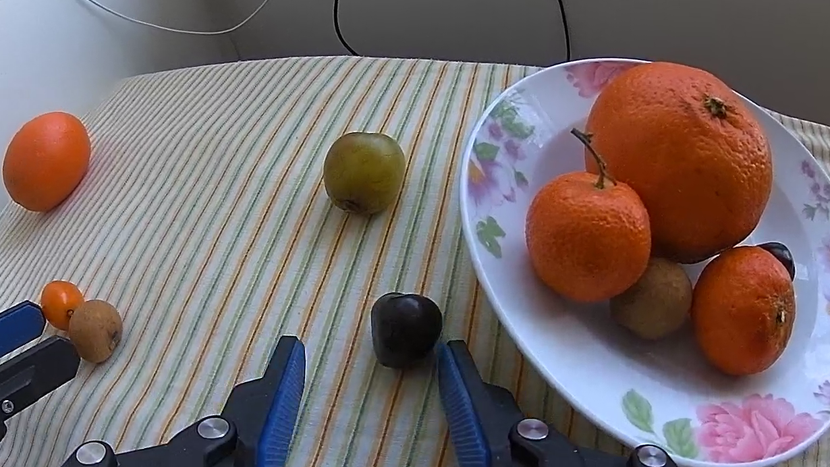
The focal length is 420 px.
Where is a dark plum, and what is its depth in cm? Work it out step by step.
Location: (407, 328)
Edge pixels: (371, 328), (440, 336)
Size in pixels = √((440 − 371)² + (336 − 328)²) = 69 px
True size ≈ 2.1 cm
Depth = focal length × true size ÷ size in pixels = 420 × 2.1 ÷ 69 = 12.8 cm
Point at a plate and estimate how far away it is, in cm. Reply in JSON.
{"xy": [662, 426], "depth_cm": 7.5}
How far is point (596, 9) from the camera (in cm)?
32.0
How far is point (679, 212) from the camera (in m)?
0.095
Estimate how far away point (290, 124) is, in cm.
21.8
